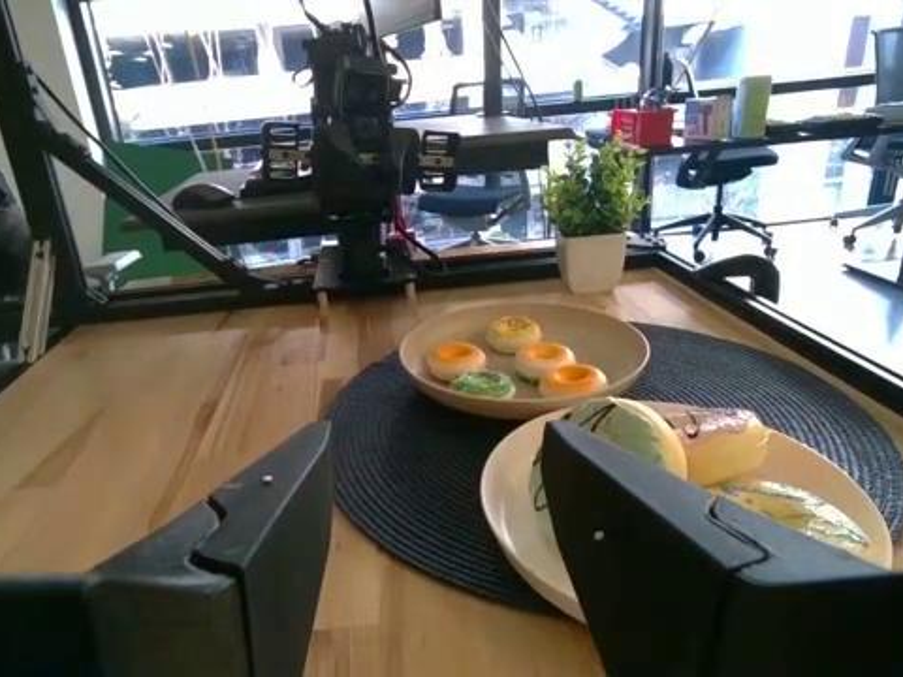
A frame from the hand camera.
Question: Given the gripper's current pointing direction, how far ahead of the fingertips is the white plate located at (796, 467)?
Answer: I'd say 21.0 centimetres.

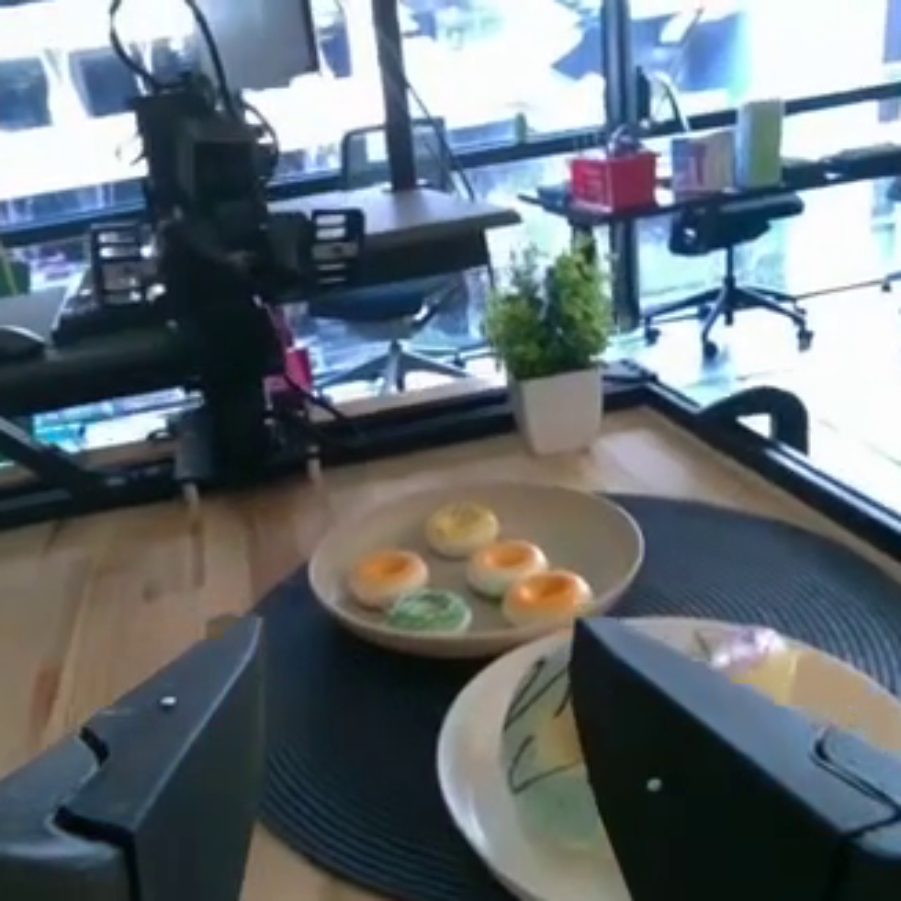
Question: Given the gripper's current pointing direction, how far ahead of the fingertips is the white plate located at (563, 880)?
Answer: I'd say 16.0 centimetres.

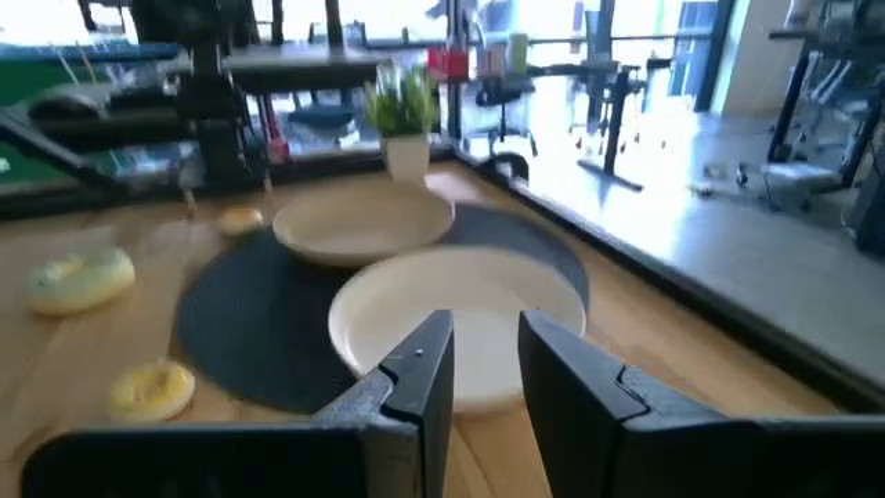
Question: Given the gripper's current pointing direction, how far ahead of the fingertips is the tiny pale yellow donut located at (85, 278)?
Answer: I'd say 26.5 centimetres.

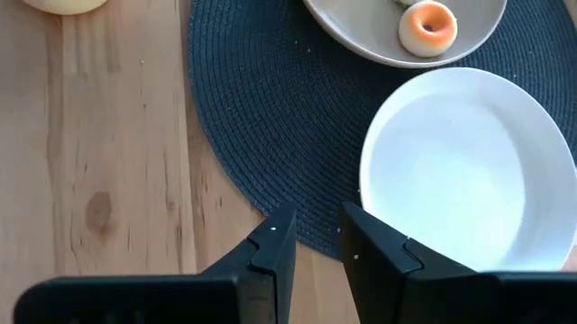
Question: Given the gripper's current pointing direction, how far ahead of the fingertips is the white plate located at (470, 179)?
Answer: I'd say 13.8 centimetres.

